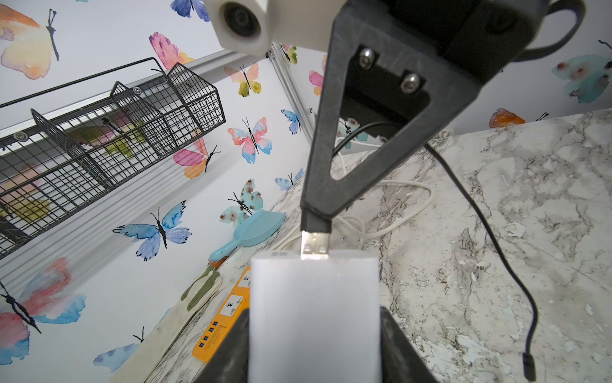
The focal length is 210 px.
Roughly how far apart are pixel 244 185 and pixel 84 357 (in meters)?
0.452

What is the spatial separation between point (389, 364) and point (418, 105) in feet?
0.285

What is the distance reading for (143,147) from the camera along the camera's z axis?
0.447 m

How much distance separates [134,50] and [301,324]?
620 mm

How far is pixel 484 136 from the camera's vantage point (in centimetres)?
48.4

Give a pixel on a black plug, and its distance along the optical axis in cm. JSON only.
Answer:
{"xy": [316, 222], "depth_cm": 7.8}

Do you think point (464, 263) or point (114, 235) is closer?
point (464, 263)

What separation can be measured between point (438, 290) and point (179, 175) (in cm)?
56.4

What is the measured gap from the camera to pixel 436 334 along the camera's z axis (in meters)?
0.239

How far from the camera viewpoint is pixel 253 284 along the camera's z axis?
0.072 meters

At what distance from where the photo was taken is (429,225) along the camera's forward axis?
0.360 metres

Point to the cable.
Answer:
(493, 237)

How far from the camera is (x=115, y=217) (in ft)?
1.436

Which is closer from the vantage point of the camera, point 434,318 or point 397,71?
point 397,71

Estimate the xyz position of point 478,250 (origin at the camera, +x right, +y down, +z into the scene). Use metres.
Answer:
(0.232, 0.071, 0.293)

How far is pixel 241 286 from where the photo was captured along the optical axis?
1.279ft

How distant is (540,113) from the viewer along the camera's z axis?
1.559 feet

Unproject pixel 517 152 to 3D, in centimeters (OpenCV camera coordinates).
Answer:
(39.3, -7.5, 40.5)

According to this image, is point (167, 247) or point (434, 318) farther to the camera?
point (167, 247)
